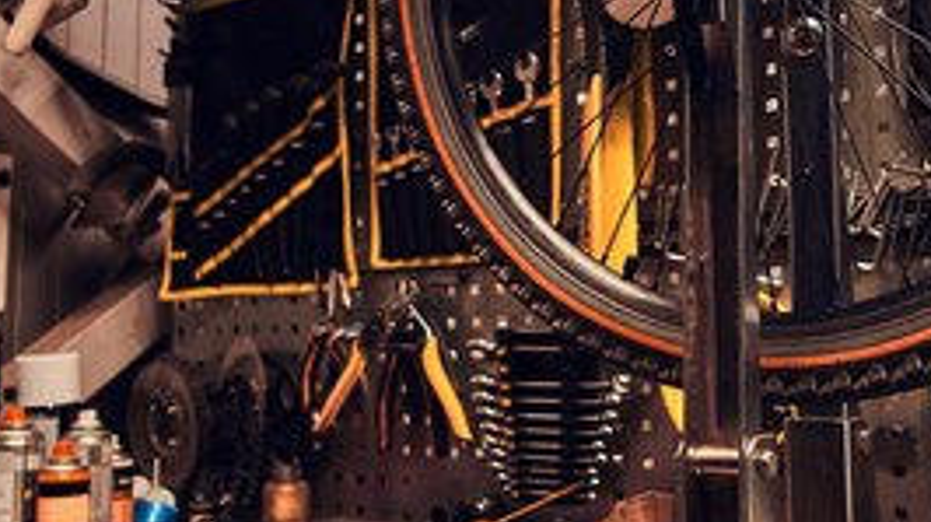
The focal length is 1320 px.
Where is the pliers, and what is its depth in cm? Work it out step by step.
Pixel: (334, 359)
Opposite edges: (320, 436), (341, 275)
Apparent size = √((341 - 320)² + (436 - 275)²) = 162 px
Actual size ≈ 15.8 cm
Distance from the camera = focal length · actual size / apparent size = 1320 · 15.8 / 162 = 128.7 cm
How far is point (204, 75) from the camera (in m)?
1.498
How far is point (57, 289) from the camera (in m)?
1.553
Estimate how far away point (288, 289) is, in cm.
136.8
